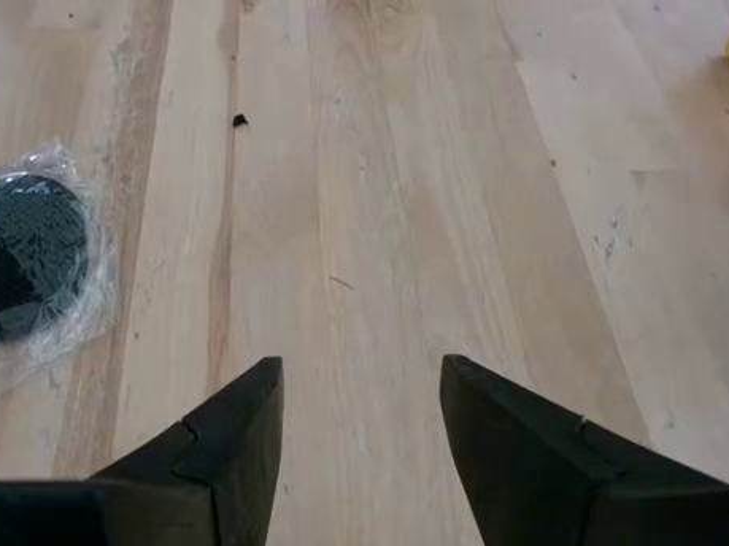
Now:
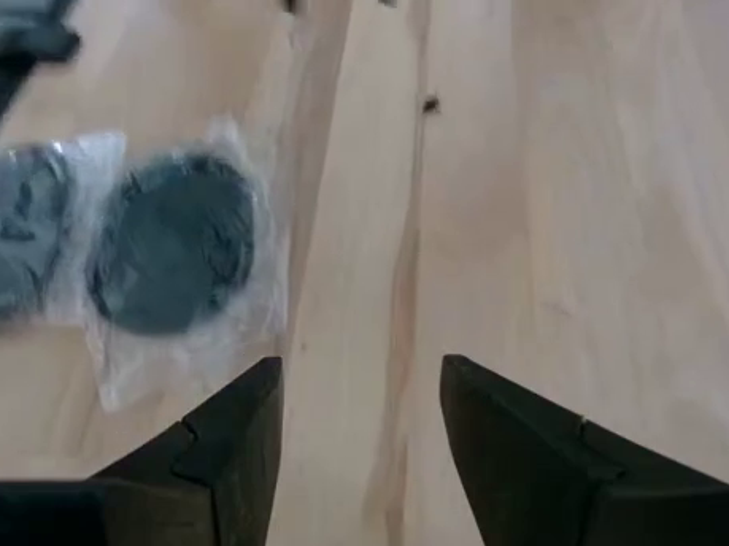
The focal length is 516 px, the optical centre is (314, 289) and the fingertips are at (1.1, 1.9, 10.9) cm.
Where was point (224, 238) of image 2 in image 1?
[60, 251]
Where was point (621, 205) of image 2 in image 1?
[391, 198]
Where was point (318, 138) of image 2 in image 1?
[142, 154]
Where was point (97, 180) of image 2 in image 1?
out of view
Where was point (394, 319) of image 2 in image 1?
[212, 307]
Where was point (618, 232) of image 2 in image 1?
[388, 220]
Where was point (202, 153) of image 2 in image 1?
[32, 174]
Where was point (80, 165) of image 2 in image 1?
out of view
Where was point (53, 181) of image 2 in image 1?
out of view
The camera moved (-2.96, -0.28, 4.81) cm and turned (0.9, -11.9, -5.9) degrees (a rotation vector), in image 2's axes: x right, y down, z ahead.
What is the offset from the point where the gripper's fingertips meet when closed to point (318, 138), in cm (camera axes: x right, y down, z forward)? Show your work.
Same point in image 1: (142, 154)
Lens distortion: small
With the camera's turn undone = (142, 154) rotated by (-0.9, 11.9, 5.9) degrees = (269, 157)
Disparity in x = 269 - 318 = -49 px
Pixels from centre = 269 - 314 = -45 px
Depth = (focal length * move right - pixels from centre * move ahead) / disparity = (516 * (-2.96) - (-45) * 4.81) / (-49) = (-1527.36 - (-216.45)) / (-49) = -1310.91 / (-49) = 26.8 cm
Right of the camera = (x - centre x) * depth / focal length = (318 - 314) * 26.8 / 516 = 0.2 cm
Down from the camera = (y - centre y) * depth / focal length = (138 - 289) * 26.8 / 516 = -7.8 cm
From the fingertips = (right, down, depth) - fingertips = (0.2, -7.8, 26.8) - (1.1, 1.9, 10.9) = (-0.9, -9.7, 15.9) cm
Would the fingertips close on that exact spot? no
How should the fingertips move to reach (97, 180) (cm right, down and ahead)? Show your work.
Same point in image 1: out of view, so can't triangulate
Depth: about 24.4 cm
Right of the camera = (x - centre x) * depth / focal length = (97 - 314) * 24.4 / 516 = -10.3 cm
Down from the camera = (y - centre y) * depth / focal length = (180 - 289) * 24.4 / 516 = -5.2 cm
From the fingertips = (right, down, depth) - fingertips = (-10.3, -5.2, 24.4) - (1.1, 1.9, 10.9) = (-11.4, -7.1, 13.5) cm
Would the fingertips close on that exact spot? no
